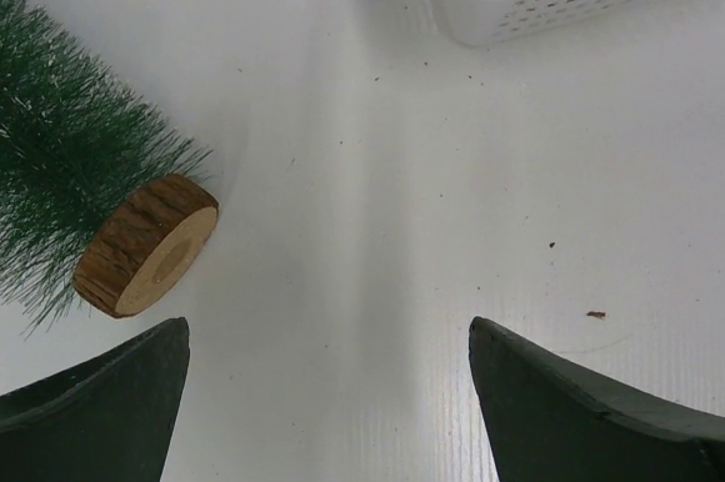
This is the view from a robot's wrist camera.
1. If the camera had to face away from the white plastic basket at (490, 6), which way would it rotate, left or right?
left
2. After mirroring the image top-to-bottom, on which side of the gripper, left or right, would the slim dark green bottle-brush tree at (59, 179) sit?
left
